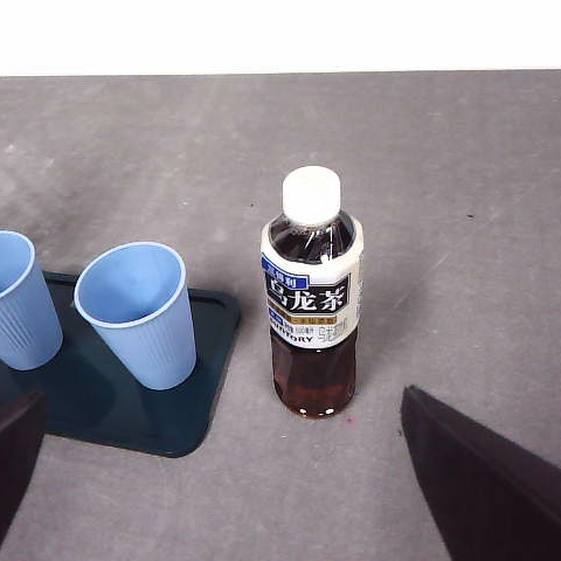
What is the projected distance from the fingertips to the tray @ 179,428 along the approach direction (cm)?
Still 23.7 centimeters.

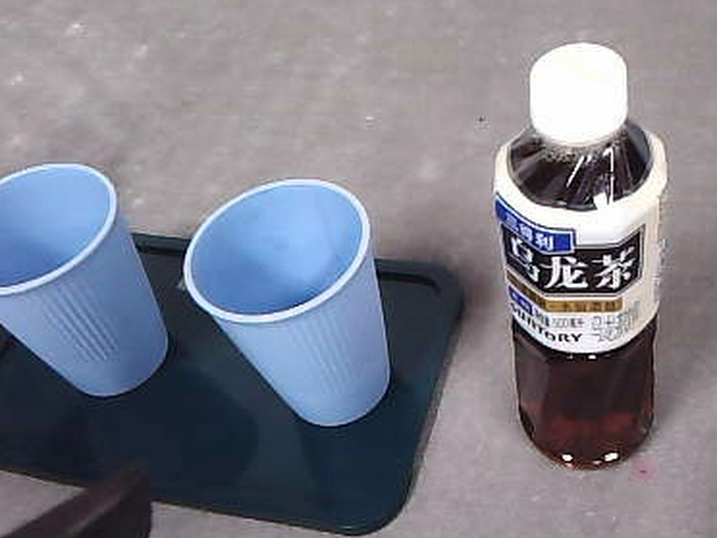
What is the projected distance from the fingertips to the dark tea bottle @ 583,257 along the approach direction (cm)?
Still 16.7 centimeters.

